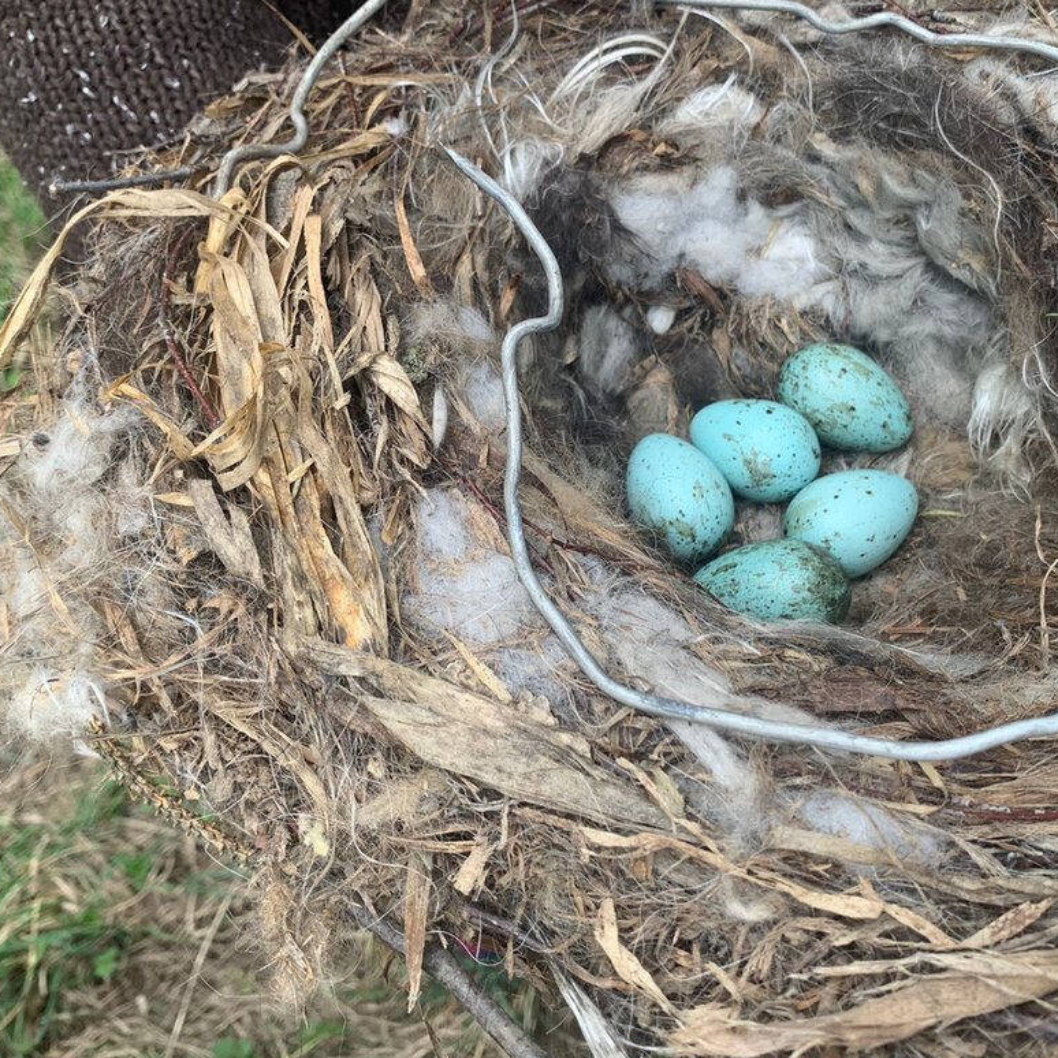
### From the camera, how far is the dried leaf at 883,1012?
34.9 cm.

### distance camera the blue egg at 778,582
45.4 cm.

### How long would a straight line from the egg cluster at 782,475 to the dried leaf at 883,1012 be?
18.2 cm.

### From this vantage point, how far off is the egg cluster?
49.3 cm.

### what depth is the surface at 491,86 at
46.9 cm.

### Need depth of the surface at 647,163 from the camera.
48.9 cm.

